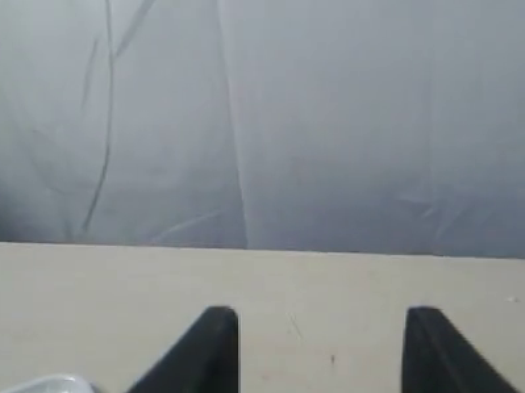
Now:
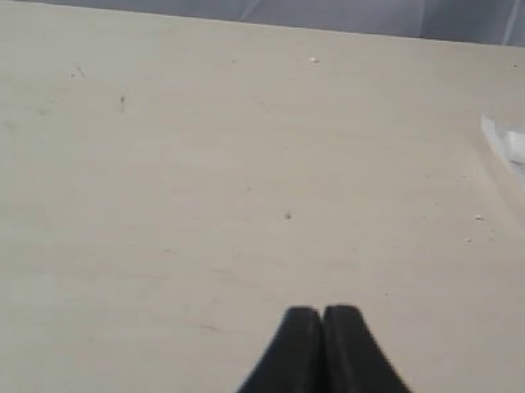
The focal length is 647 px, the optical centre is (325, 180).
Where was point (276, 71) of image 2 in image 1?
[476, 316]
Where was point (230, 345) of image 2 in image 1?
out of view
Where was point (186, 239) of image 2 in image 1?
out of view
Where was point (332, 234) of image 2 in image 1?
out of view
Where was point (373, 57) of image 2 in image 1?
out of view
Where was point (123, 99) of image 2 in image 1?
[333, 357]
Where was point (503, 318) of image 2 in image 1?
out of view
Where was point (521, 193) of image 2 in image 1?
out of view
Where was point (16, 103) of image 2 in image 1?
[244, 365]
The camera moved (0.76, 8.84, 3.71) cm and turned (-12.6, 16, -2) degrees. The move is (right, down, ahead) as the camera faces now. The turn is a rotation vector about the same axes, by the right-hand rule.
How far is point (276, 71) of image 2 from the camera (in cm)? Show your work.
Same point in image 1: (476, 316)
Lens distortion: small
With the camera's turn undone = (476, 316) rotated by (12.6, -16, 2) degrees = (289, 171)
Disparity in y = 171 − 71 = 100 px
Pixels from centre = 171 − 180 = -9 px
Depth = (focal length × move down − pixels from centre × move ahead) ÷ disparity = (647 × 8.84 − (-9) × 3.71) ÷ 100 = (5719.48 − (-33.39)) ÷ 100 = 5752.87 ÷ 100 = 57.5 cm
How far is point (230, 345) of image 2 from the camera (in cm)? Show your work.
Same point in image 1: out of view, so can't triangulate
Depth by eye ≈ 32.3 cm
